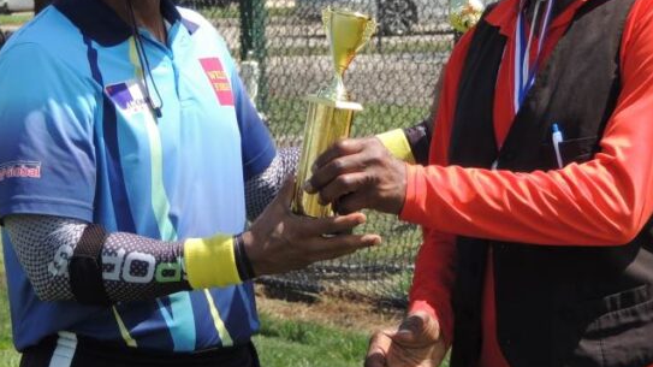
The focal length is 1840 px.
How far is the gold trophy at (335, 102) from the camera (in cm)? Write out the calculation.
Edges: (352, 10), (314, 217)
True size ≈ 35.6 cm
Size in pixels = √((352 - 314)² + (217 - 10)²) = 210 px
Depth = focal length × true size / size in pixels = 1840 × 35.6 / 210 = 311.9 cm
